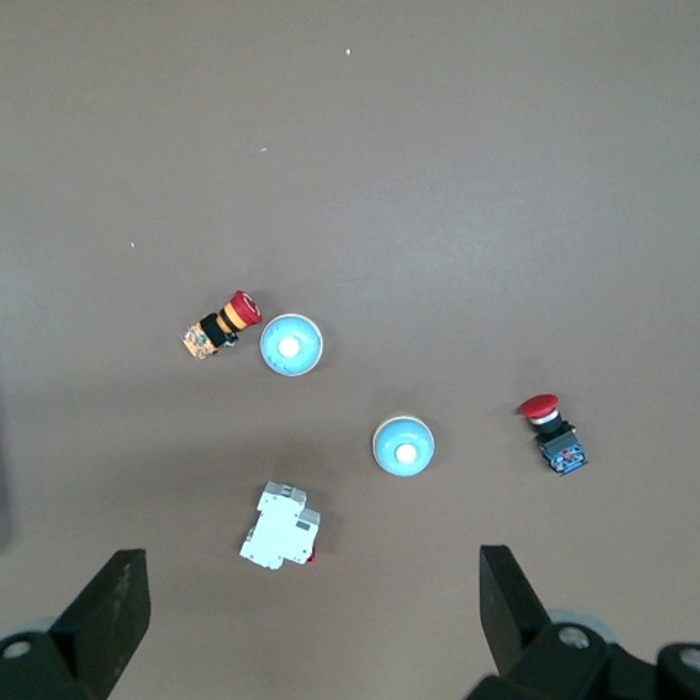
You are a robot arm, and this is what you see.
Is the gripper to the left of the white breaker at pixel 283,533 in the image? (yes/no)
no
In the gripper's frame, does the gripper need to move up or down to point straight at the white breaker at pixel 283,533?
down
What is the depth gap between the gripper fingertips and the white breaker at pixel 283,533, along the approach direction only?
~392 mm
